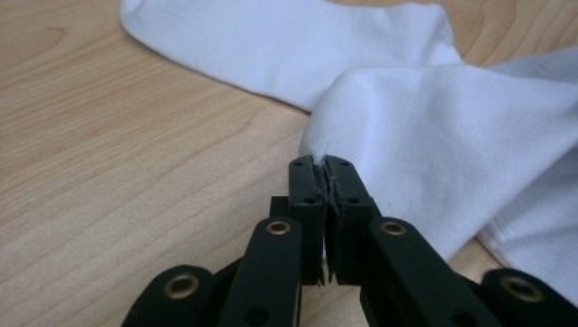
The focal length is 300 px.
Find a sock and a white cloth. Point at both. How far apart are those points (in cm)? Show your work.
Sock: at (276, 47), depth: about 15.6 cm
White cloth: at (454, 132), depth: about 9.9 cm
Offset across the image: about 8.1 cm
Depth offset = 15.6 - 9.9 = 5.7 cm
Total distance = sqrt(offset across the image^2 + depth offset^2) = sqrt(8.1^2 + 5.7^2) = 9.9 cm
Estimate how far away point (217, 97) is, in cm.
13.8
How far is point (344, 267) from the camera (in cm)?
7.8
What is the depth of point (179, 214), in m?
0.11
